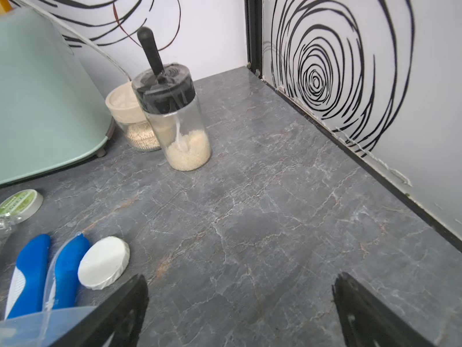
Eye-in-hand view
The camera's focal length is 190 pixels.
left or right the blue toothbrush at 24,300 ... left
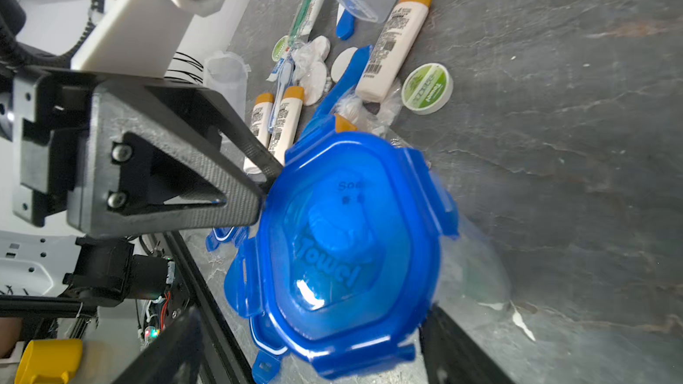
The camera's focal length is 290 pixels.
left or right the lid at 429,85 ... right
